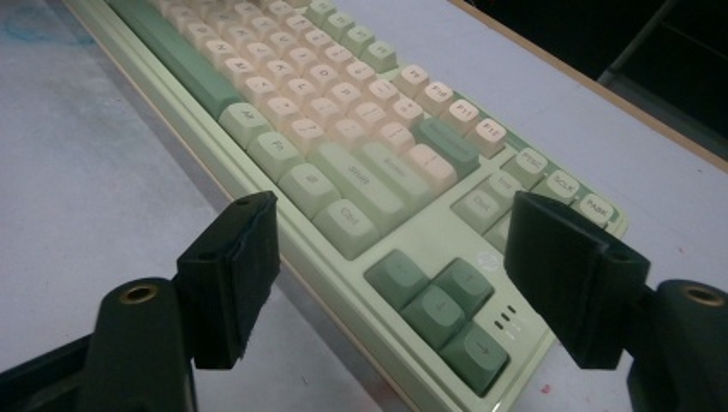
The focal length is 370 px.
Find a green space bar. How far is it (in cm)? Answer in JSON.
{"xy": [193, 71], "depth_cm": 18.3}
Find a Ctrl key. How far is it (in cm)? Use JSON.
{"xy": [342, 222], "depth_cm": 14.6}
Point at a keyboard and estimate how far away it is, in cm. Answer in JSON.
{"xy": [316, 121], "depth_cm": 18.6}
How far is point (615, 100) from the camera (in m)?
0.442
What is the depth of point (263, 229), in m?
0.087
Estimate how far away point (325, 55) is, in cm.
21.8
